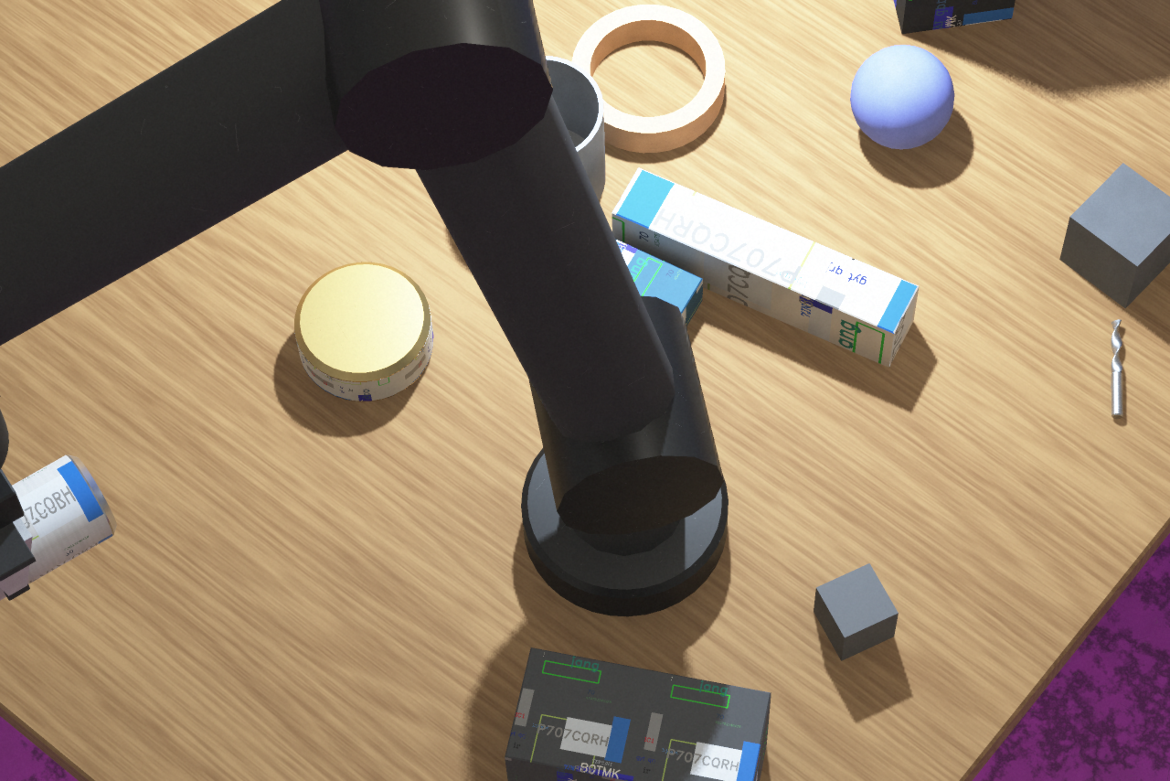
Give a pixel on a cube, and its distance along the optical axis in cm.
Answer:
[856,612], 172.5 cm

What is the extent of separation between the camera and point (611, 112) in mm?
1904

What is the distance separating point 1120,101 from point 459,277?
17.69 inches

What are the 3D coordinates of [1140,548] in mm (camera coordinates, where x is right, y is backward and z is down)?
(336, -1779, 95)

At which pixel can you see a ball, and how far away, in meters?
(902, 97), 1.860 meters

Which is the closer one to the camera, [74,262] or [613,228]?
[74,262]

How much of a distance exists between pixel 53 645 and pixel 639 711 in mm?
370

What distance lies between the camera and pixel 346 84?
1239 millimetres

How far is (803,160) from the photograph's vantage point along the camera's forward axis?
75.26 inches

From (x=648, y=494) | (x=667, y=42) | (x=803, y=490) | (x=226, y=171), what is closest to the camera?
(x=226, y=171)

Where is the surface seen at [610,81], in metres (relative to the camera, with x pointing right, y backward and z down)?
(0.017, -1.943, -0.204)

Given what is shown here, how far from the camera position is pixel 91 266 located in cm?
134.3

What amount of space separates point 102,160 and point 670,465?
0.422 m

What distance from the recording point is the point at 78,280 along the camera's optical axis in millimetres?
1349

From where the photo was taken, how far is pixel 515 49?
4.053ft

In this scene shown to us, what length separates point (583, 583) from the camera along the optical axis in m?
1.739

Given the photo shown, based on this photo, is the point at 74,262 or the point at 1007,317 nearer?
the point at 74,262

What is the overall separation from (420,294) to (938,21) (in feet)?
1.315

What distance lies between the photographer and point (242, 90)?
128.4 cm
